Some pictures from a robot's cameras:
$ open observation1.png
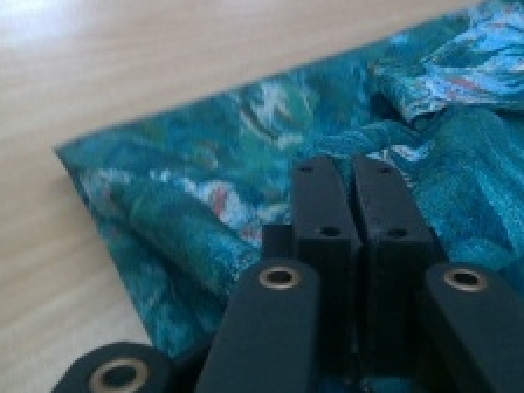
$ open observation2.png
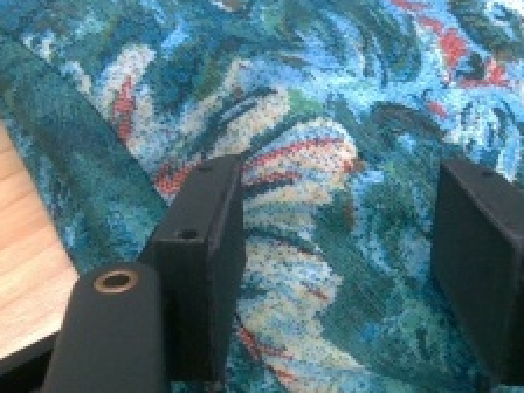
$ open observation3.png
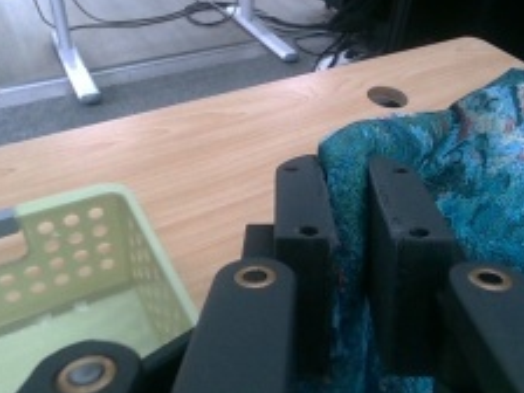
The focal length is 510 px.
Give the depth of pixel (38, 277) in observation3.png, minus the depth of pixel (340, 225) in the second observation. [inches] 10 inches
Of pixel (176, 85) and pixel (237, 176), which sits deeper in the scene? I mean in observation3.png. Pixel (176, 85)
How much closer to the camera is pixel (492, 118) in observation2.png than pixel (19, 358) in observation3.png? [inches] 8 inches
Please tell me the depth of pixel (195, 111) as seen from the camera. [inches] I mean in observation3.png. 22 inches
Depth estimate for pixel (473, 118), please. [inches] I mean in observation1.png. 7 inches
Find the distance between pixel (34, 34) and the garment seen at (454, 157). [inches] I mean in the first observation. 8 inches
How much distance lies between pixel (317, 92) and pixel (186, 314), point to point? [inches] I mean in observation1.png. 5 inches
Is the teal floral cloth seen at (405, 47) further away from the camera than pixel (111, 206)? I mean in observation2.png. Yes
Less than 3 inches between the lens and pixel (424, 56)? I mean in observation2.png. No
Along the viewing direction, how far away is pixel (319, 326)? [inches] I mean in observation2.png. 3 inches
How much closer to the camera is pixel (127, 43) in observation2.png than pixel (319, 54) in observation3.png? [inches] 75 inches
